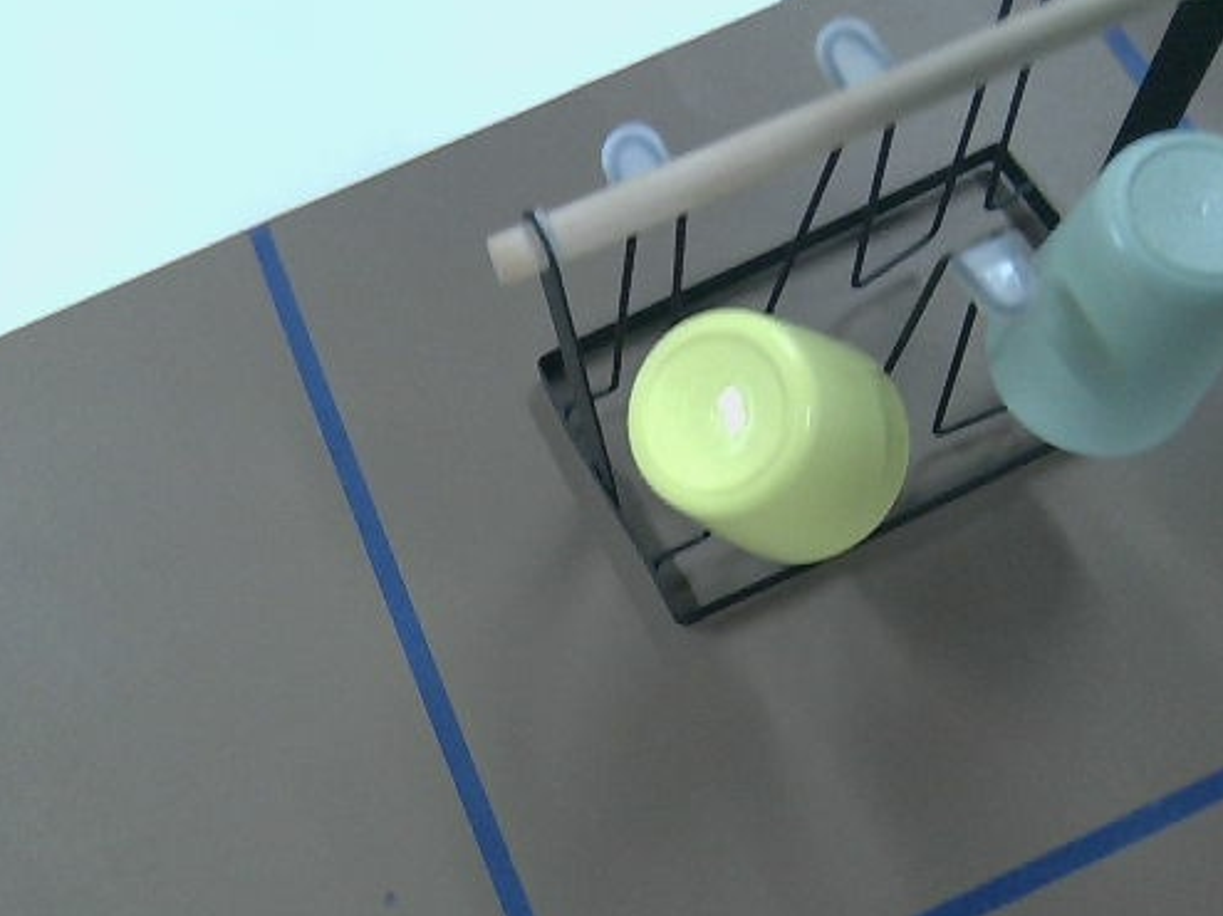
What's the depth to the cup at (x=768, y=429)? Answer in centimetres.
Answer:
Approximately 32.9 cm.
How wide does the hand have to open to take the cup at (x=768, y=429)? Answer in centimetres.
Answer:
Probably around 9.3 cm.
